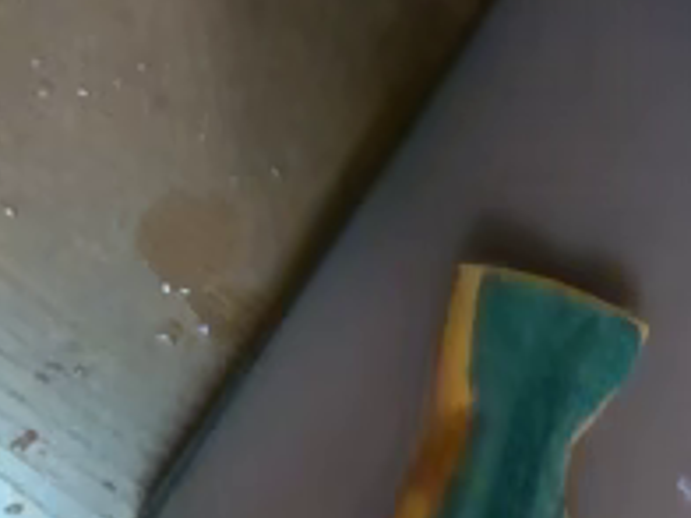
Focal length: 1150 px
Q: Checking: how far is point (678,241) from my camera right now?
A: 13.6 inches
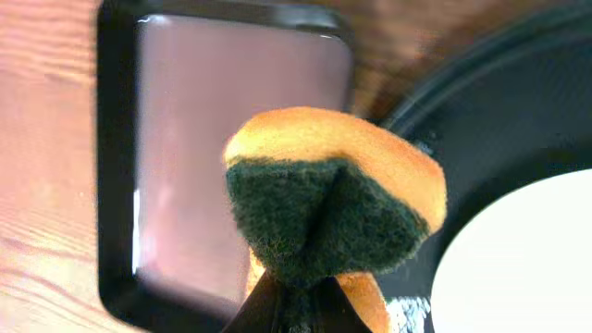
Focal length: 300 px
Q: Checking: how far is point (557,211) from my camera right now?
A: 7.1 inches
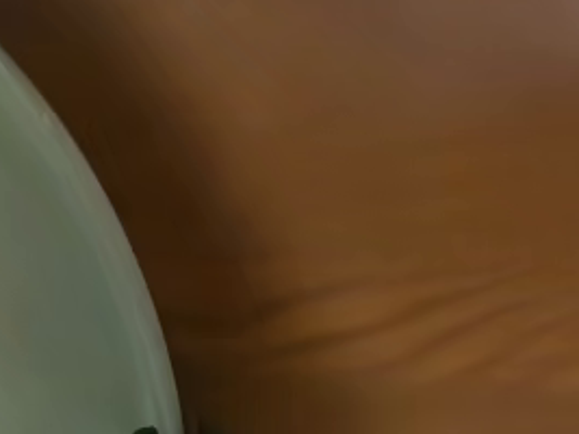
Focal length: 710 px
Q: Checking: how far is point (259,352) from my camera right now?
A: 13.3 inches
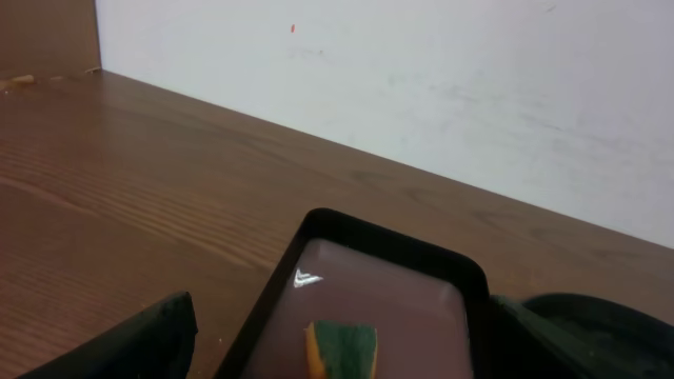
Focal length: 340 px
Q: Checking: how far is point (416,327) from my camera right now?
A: 12.1 inches
